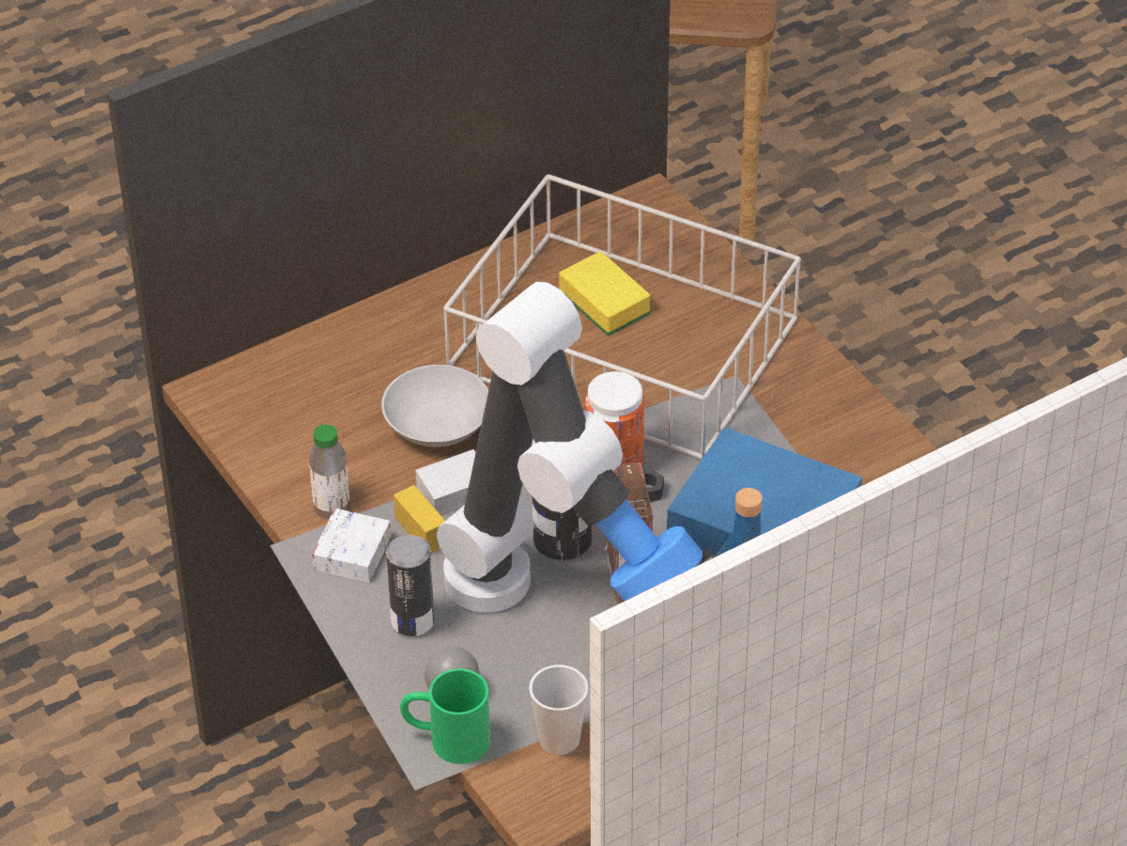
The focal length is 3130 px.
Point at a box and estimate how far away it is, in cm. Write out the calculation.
Position in the image: (351, 545)
Edge pixels: (320, 538), (383, 552)
Span in pixels = √((383 − 320)² + (552 − 538)²) = 65 px
Real span ≈ 8.1 cm
Distance from the camera = focal length × real span ÷ span in pixels = 3130 × 8.1 ÷ 65 = 390.0 cm
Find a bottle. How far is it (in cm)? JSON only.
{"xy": [328, 472], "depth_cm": 390.3}
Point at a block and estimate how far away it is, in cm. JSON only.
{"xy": [418, 515], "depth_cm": 390.8}
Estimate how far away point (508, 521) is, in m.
3.77
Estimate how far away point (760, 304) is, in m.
4.23
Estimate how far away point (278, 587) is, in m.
4.53
